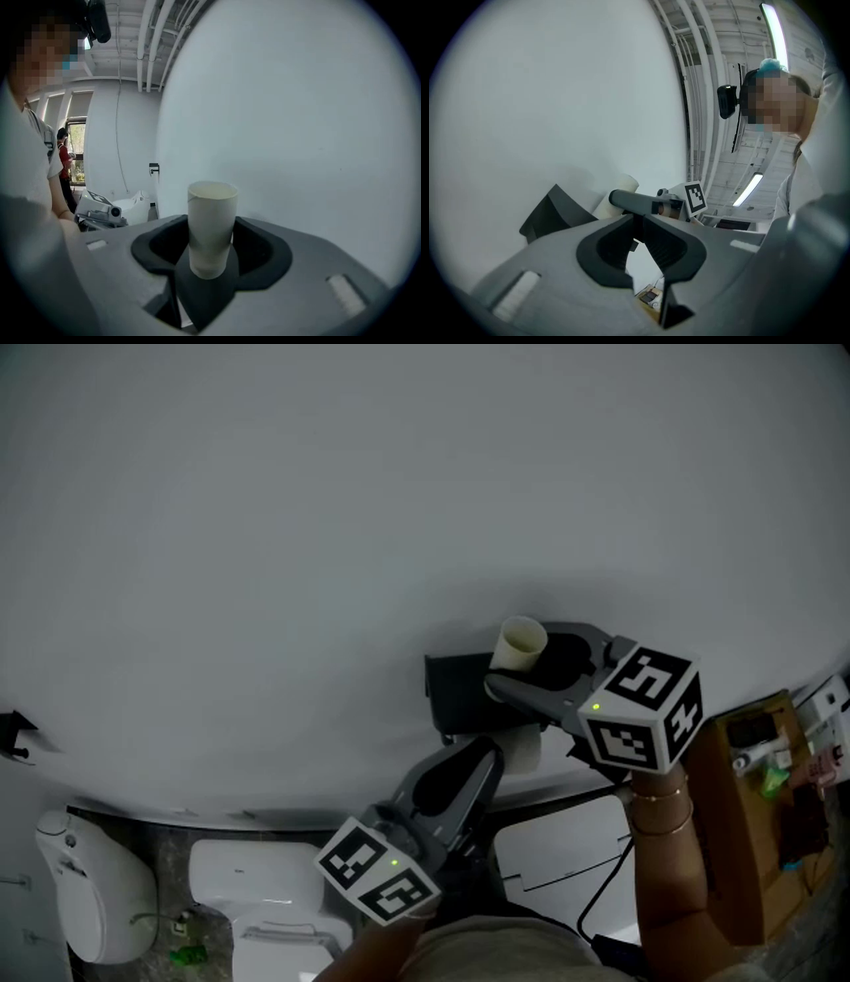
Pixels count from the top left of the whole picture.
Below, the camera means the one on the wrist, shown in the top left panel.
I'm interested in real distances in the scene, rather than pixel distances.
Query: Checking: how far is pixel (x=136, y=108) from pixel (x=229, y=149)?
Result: 100.0 inches
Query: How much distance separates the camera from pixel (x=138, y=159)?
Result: 72.5 inches
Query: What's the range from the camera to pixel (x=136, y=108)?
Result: 65.3 inches
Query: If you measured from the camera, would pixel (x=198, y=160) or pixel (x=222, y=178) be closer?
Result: pixel (x=222, y=178)
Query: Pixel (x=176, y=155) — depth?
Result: 18.1 inches
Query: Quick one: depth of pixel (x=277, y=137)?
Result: 4.0 inches
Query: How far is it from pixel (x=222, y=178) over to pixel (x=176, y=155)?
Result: 13.5 inches
